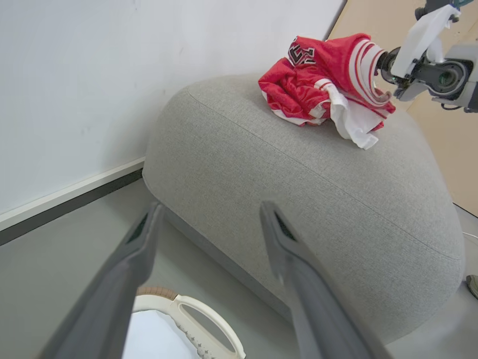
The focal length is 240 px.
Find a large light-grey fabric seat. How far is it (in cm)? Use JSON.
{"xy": [309, 189], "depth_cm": 35.0}
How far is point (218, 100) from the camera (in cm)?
41.6
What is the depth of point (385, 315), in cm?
33.8
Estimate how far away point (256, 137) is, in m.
0.381
